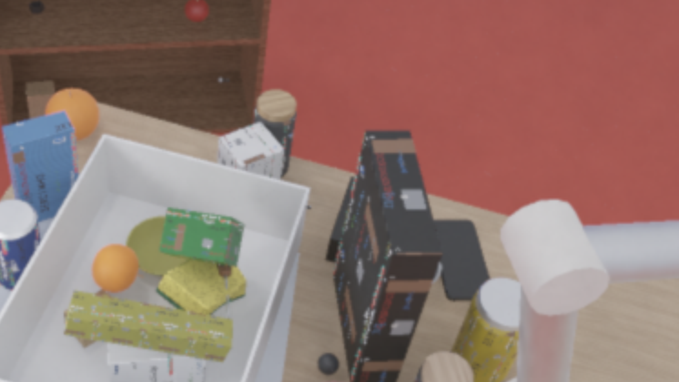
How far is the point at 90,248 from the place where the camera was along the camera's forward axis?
50.75 inches

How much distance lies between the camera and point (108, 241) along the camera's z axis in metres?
1.30

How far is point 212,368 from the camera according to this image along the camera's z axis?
1.19 metres

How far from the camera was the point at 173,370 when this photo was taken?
1.13 m

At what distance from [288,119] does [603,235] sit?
25.17 inches

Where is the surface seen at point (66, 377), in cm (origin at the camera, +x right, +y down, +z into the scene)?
(-34.5, 23.6, 115.2)

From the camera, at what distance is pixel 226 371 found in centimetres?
119.2

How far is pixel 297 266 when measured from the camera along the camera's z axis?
1.33 m

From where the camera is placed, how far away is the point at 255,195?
1294 millimetres

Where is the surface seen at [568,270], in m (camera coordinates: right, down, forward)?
(0.176, 0.061, 0.743)

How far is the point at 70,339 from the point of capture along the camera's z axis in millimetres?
1189

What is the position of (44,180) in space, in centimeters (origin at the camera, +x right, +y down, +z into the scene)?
(-40.9, -1.3, 125.5)

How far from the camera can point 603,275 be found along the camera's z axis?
29.87 inches
